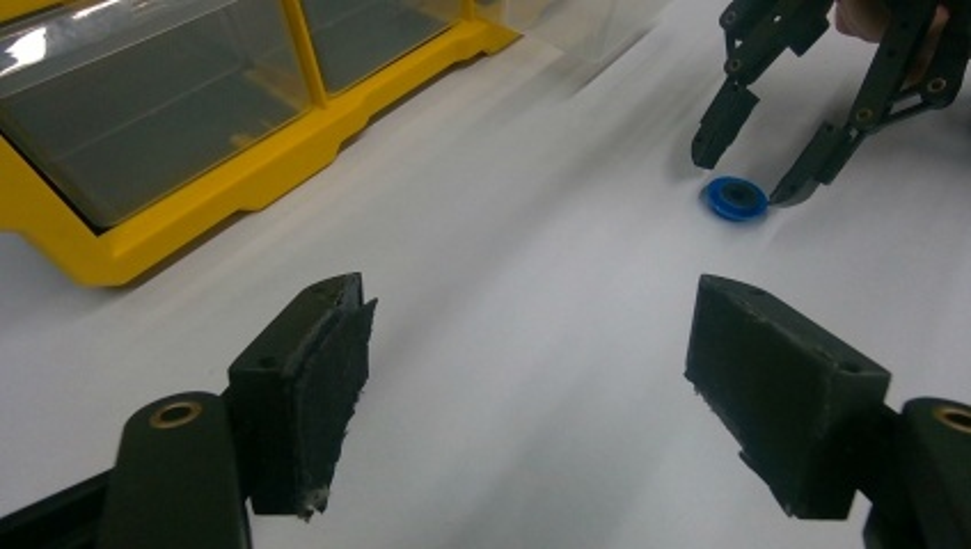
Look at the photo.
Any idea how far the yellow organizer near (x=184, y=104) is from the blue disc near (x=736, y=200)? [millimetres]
260 millimetres

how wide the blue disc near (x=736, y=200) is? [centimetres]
3.0 centimetres

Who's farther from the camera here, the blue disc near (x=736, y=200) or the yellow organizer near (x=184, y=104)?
the blue disc

